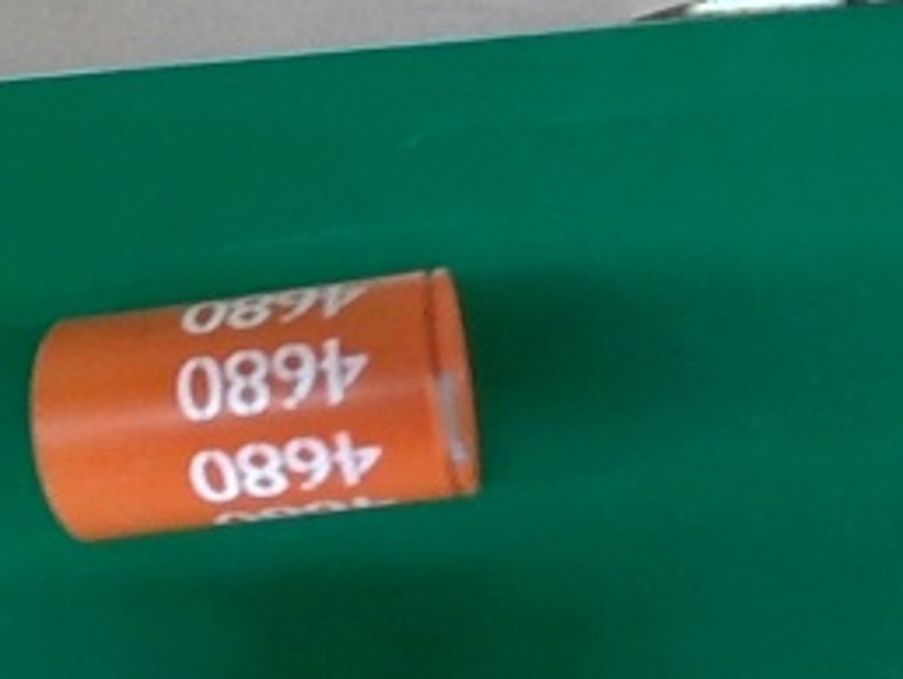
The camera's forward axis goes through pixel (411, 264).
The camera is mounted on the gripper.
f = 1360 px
Suppose the camera sits at the origin with axes x forward, y left, z up. Where, in centimetres, is the orange cylinder?
Answer:
(24.0, 2.0, -2.4)
